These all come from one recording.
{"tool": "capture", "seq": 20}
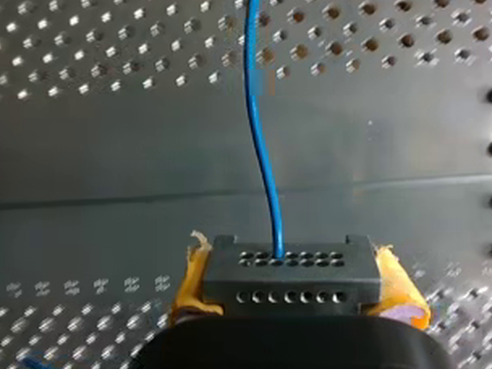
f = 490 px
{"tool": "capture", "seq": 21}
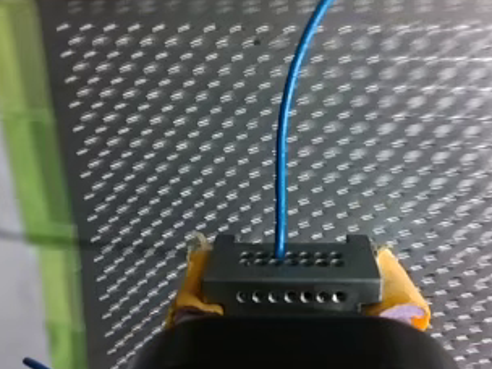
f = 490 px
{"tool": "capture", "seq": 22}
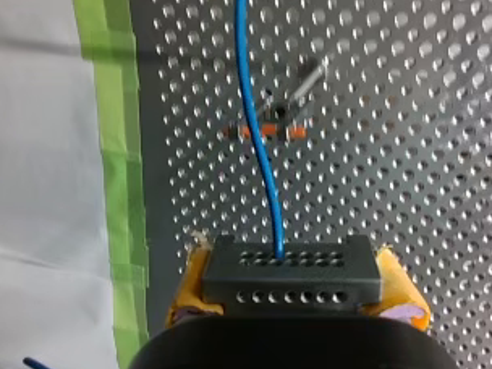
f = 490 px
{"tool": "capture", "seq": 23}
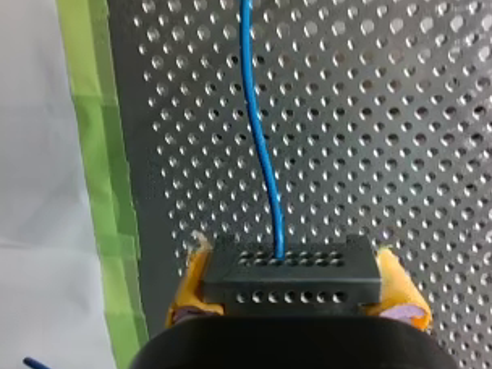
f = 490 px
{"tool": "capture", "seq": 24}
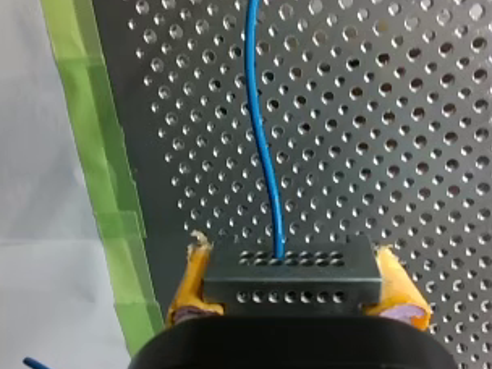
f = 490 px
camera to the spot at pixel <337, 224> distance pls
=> approximately 374mm
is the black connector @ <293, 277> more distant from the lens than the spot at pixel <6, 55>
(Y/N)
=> N
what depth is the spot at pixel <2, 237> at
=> approximately 471mm
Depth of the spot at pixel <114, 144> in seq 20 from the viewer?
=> approximately 306mm
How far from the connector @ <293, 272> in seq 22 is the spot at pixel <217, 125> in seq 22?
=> approximately 325mm
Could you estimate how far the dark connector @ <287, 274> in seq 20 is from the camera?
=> approximately 109mm
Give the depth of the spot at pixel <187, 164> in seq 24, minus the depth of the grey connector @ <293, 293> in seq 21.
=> 280mm
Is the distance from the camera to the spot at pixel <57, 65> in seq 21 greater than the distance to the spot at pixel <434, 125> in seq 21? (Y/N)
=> Y
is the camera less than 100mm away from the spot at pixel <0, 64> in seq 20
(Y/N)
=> N
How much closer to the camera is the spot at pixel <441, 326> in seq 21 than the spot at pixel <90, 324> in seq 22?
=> 184mm
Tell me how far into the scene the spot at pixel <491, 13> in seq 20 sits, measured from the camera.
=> approximately 260mm
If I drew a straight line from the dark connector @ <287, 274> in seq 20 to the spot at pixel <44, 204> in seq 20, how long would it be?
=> approximately 249mm
